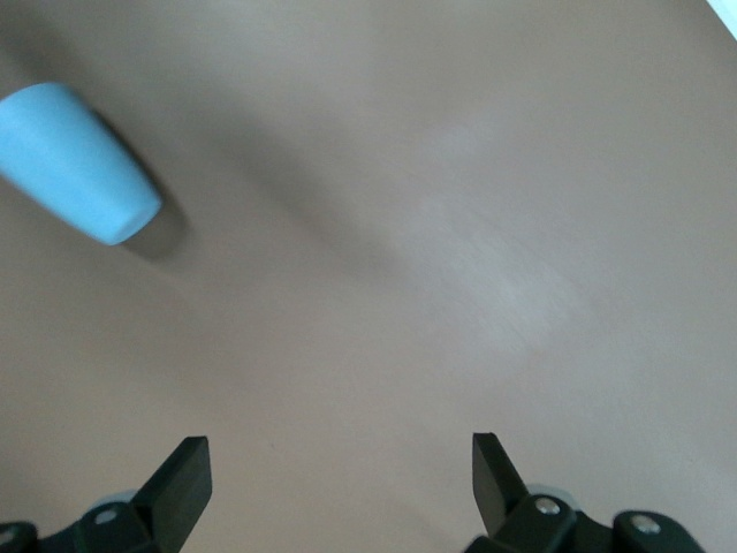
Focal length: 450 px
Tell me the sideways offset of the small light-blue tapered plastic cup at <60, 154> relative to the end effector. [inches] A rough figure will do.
Left by 8 inches

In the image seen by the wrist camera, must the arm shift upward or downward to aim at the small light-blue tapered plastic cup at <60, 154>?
Up

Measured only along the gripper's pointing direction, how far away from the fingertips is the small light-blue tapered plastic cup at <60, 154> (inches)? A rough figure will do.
7 inches

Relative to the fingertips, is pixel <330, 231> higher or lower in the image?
Higher

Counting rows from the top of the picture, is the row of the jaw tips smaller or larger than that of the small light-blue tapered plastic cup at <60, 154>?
Larger

